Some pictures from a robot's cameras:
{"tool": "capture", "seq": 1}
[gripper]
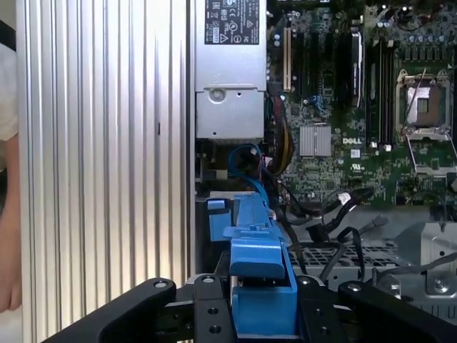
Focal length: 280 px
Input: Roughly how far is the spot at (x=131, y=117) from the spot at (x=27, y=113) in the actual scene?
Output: 6.3 inches
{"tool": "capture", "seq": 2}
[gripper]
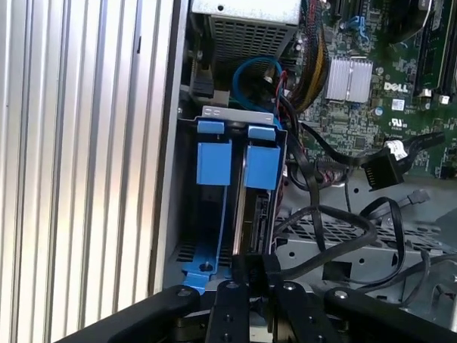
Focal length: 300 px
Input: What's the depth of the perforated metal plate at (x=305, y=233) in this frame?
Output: 10.8 inches
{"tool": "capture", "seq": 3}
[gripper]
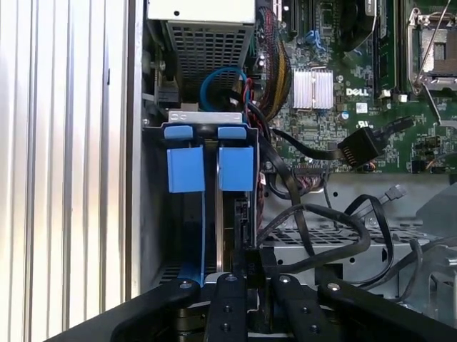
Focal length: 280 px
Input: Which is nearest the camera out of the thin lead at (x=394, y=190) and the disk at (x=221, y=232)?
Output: The disk
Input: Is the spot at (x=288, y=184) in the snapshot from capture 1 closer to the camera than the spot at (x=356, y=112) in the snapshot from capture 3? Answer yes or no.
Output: No
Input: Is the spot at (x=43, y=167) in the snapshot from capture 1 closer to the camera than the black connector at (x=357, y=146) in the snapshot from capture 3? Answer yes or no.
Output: No
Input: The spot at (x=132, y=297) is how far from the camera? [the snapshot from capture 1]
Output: 3.8 inches
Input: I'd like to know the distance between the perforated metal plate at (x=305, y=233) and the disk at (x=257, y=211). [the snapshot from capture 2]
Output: 3.9 inches
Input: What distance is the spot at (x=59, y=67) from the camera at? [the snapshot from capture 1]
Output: 16.7 inches
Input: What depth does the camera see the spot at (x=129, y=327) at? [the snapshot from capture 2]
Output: 3.4 inches
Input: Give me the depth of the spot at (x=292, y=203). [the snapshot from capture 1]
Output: 15.9 inches
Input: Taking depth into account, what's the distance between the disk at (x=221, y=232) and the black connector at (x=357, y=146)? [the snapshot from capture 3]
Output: 3.7 inches
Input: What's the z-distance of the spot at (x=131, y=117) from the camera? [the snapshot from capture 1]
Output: 17.0 inches
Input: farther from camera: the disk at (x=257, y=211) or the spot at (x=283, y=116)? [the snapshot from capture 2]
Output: The spot at (x=283, y=116)
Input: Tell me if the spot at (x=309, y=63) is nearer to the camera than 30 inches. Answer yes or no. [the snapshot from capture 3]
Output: Yes
